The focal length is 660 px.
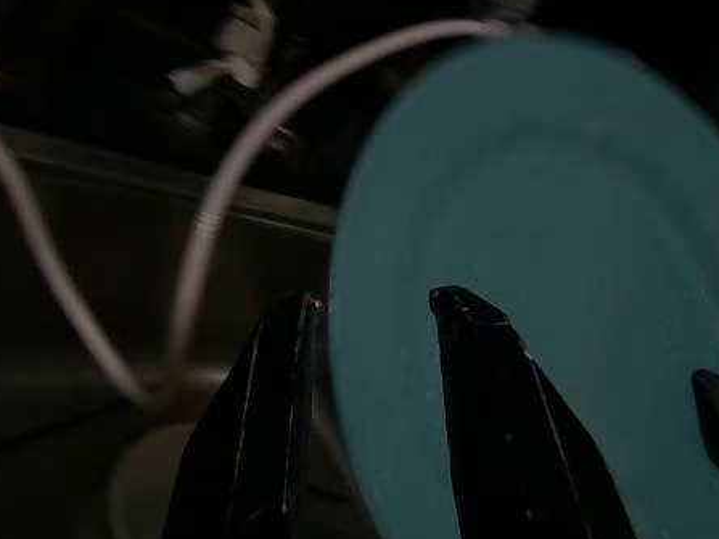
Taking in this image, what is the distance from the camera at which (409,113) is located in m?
0.163

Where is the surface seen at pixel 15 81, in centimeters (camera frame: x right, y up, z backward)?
(-21.1, 11.5, -38.4)

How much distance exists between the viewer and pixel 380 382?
0.457ft

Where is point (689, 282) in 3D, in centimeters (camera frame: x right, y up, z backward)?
(11.2, -0.4, -22.7)

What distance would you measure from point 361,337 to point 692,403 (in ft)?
0.477

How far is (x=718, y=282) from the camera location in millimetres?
231

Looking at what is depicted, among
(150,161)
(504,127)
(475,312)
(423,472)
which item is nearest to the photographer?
(475,312)

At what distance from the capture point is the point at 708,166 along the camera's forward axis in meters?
0.234

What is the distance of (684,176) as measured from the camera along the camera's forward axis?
9.02 inches

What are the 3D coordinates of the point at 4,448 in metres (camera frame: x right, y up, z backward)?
(-0.242, -0.122, -0.439)

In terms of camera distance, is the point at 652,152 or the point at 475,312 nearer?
the point at 475,312

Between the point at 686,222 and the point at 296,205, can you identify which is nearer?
the point at 686,222

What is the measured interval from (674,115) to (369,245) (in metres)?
0.141

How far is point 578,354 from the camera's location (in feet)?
0.640

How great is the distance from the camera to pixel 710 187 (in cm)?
23.3

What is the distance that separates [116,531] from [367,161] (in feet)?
1.239

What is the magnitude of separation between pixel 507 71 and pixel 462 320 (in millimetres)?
113

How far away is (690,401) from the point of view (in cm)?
22.6

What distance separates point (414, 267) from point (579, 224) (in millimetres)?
75

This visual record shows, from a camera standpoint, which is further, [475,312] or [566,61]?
[566,61]

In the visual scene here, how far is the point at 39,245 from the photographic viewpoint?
0.388 meters

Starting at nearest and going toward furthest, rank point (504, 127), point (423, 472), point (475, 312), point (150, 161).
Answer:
point (475, 312) < point (423, 472) < point (504, 127) < point (150, 161)

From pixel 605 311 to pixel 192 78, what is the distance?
0.364 m
